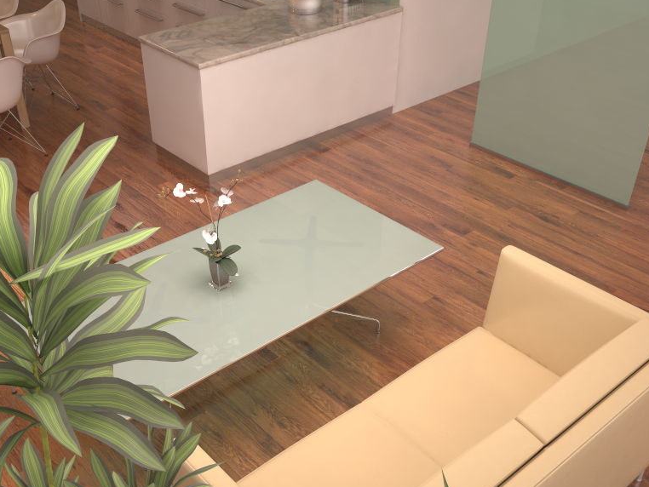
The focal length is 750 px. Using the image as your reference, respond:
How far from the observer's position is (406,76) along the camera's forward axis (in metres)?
6.43

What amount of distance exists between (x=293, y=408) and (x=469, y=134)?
3366mm

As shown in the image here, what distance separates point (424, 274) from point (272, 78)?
1872 millimetres

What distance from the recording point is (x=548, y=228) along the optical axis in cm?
498

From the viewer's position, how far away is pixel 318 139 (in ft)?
19.7

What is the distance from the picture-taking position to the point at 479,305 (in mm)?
4269

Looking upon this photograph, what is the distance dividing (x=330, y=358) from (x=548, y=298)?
119 cm

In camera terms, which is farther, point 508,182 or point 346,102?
point 346,102

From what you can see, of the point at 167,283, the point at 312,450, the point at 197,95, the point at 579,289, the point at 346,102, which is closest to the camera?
the point at 312,450

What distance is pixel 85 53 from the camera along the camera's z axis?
305 inches

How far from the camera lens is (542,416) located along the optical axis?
2.41 meters

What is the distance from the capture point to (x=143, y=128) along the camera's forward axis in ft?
20.4

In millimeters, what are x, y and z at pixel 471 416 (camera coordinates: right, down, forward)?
(576, 682, 2962)

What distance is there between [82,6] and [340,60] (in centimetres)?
415

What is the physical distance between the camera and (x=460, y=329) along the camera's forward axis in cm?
408

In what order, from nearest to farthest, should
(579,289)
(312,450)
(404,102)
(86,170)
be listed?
(86,170) < (312,450) < (579,289) < (404,102)

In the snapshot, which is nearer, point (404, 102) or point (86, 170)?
point (86, 170)

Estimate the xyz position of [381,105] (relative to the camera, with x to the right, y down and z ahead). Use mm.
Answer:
(471, -1132, 6327)

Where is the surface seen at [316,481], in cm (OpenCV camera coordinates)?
(-3, 85, 266)

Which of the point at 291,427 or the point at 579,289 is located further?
the point at 291,427

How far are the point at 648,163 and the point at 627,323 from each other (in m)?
3.23

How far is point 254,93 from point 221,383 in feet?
7.86

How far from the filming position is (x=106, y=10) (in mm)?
8103
